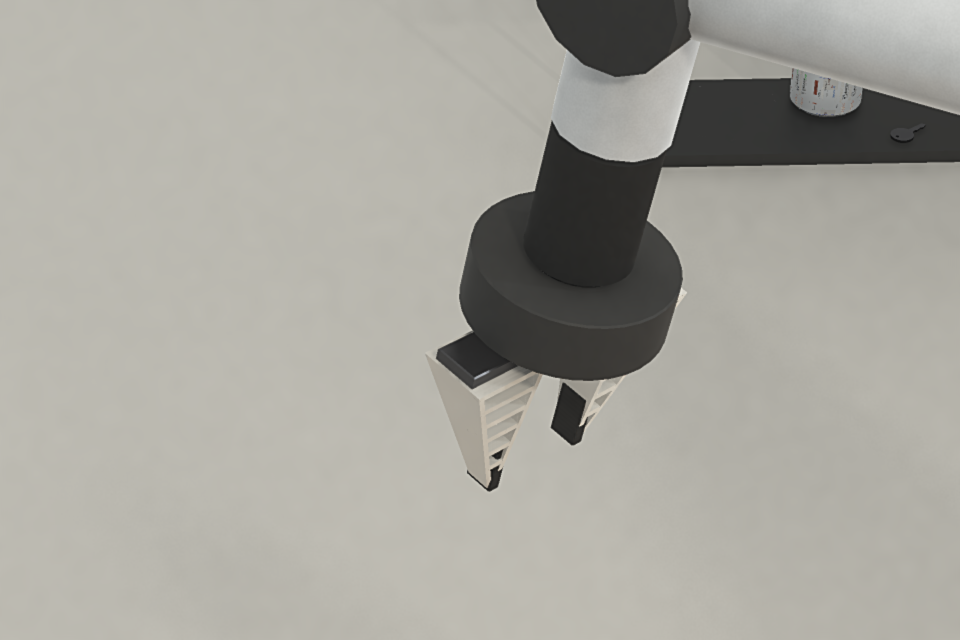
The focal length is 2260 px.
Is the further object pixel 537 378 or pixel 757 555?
pixel 757 555

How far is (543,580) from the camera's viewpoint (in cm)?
211.8

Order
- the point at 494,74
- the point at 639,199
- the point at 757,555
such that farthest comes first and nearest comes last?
the point at 494,74
the point at 757,555
the point at 639,199

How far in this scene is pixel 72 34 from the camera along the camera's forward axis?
2.919 metres

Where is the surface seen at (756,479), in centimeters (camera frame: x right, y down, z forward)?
(27.2, 15.7, 222.9)

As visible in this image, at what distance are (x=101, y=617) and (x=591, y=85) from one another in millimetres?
1392

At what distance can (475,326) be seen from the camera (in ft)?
2.818

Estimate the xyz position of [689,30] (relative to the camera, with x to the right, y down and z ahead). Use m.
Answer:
(0.070, -0.097, 0.758)

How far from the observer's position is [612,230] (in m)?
0.830

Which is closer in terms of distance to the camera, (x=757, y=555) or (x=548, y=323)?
(x=548, y=323)

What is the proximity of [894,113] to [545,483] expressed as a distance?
783mm

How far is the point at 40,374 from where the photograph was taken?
2.364 meters

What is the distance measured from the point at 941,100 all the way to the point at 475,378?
0.220 m

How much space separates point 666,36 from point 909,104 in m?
2.055

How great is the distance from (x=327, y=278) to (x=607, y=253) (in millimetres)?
1674

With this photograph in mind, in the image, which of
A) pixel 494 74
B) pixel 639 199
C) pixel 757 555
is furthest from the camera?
pixel 494 74

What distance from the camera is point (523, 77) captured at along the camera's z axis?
283.1 centimetres

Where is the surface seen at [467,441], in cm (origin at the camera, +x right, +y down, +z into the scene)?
(-0.5, 4.8, 89.0)

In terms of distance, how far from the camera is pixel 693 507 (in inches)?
86.50

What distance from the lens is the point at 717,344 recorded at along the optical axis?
2400 millimetres

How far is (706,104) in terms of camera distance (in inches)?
108.21

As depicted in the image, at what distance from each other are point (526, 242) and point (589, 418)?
0.115m

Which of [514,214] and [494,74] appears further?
[494,74]
